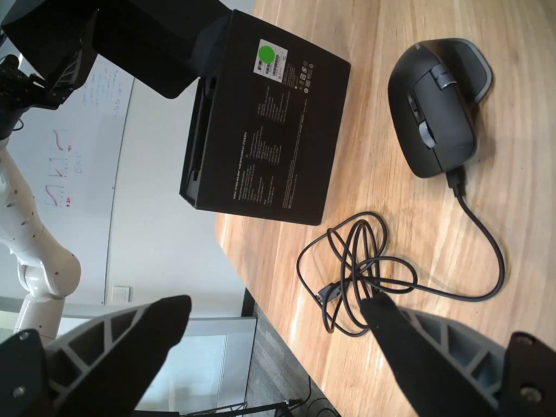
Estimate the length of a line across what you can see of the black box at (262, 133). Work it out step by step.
Actual size ~ 20.7 cm
Edge pixels: (247, 215), (283, 30)
Size in the image = sqrt((283 - 247)**2 + (215 - 30)**2) = 188 px
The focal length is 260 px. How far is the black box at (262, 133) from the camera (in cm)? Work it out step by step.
Depth = focal length * actual size / size in the image = 260 * 20.7 / 188 = 28.6 cm
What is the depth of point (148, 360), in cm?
7.9
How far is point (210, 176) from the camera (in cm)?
26.3
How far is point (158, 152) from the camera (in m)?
1.906
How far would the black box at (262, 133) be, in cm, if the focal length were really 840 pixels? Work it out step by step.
Depth = focal length * actual size / size in the image = 840 * 20.7 / 188 = 92.5 cm
